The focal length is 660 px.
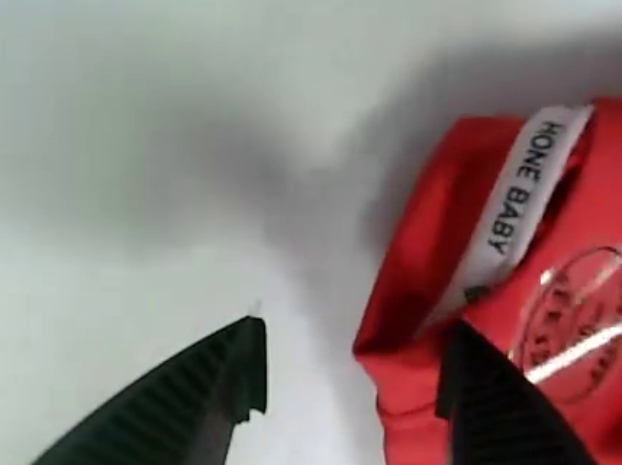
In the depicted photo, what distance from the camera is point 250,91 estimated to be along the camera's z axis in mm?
150

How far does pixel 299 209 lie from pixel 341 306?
2.8 centimetres

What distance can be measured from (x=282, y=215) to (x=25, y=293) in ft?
0.21

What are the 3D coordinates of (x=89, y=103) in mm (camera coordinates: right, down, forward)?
(-49, -29, 145)

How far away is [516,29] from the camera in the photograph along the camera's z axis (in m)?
0.16

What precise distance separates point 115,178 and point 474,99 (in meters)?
0.09

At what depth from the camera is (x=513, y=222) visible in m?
0.14

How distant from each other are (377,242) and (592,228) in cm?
4.8

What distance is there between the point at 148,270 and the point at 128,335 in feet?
0.06

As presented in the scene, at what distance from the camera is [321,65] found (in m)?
0.15

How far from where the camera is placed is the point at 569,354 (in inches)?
6.06

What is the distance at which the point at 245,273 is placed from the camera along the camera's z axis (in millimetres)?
159

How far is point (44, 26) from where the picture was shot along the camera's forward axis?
0.14m

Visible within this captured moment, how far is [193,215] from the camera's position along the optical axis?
0.506 ft

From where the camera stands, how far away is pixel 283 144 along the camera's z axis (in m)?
0.15

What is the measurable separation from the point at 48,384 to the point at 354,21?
0.370ft

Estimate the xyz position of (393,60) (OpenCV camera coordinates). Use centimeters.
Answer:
(1.9, -4.0, 15.4)

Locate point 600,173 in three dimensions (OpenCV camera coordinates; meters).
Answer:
(0.064, -0.013, 0.149)
